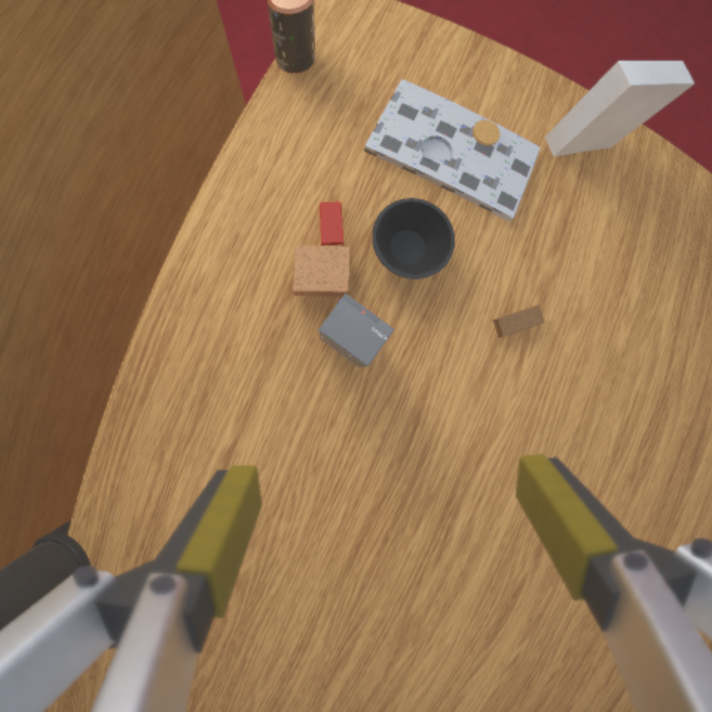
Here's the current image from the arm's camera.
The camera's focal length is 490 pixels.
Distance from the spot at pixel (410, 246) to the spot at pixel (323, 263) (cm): 11 cm
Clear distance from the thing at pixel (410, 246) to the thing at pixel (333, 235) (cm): 4 cm
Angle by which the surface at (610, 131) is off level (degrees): 90°
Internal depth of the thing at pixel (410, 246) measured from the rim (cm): 4 cm
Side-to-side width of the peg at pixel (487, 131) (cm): 4 cm
